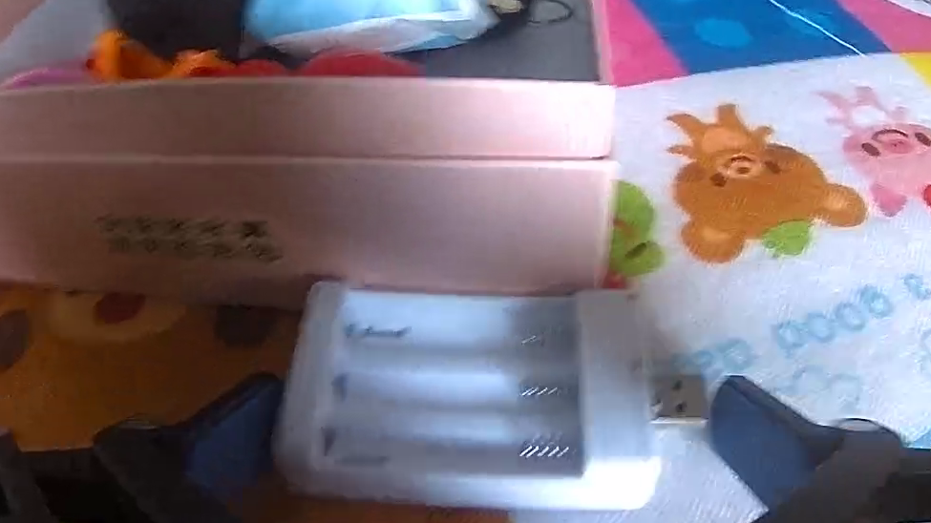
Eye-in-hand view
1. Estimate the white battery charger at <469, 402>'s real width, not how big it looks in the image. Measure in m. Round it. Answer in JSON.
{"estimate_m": 0.06}
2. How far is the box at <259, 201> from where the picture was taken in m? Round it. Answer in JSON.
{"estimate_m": 0.15}
